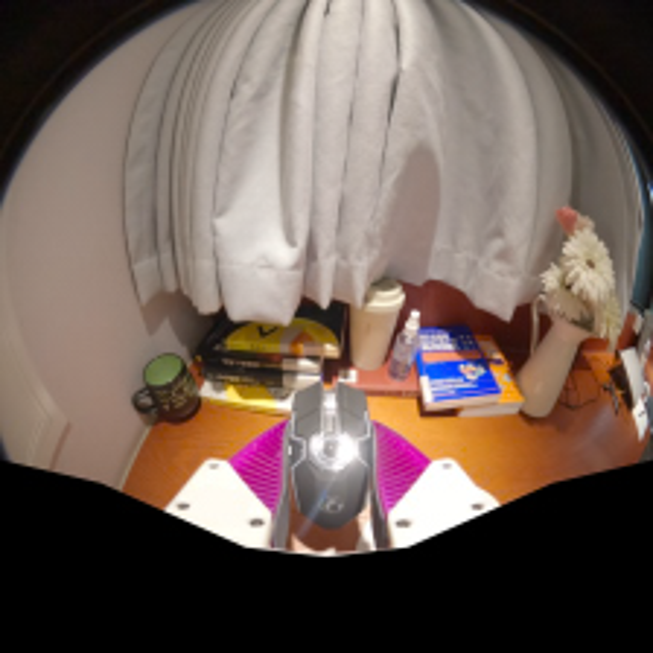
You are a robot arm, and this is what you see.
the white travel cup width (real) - 74mm
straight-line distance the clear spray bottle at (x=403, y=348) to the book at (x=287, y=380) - 203mm
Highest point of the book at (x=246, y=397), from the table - 28mm
